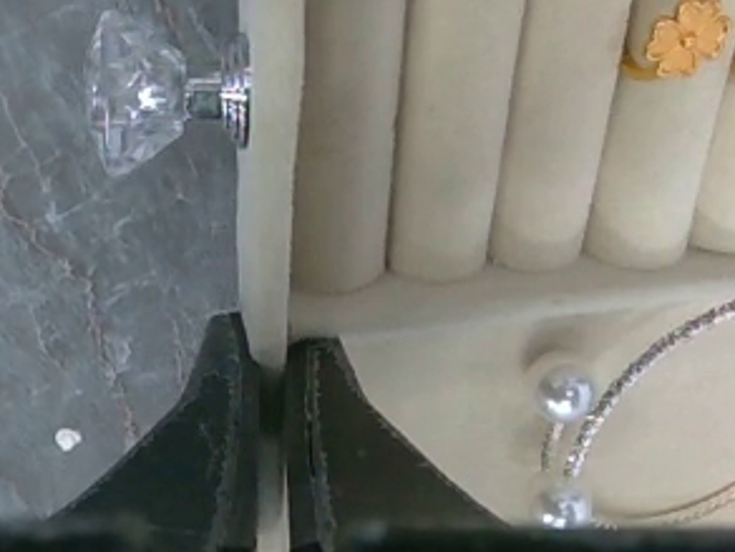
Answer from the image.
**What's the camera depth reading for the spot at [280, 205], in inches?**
approximately 4.8 in

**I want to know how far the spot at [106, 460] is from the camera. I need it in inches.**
approximately 10.1 in

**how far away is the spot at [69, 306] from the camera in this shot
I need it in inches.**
approximately 8.9 in

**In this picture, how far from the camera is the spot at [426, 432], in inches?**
approximately 7.1 in

